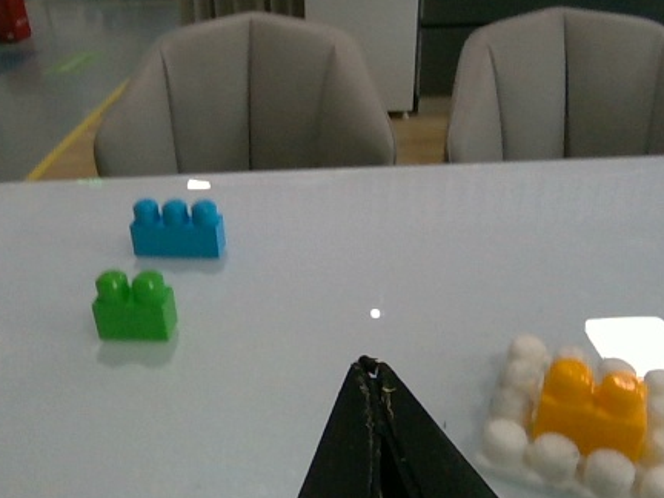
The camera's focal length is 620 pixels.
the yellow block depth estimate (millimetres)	403
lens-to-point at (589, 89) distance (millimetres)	1020
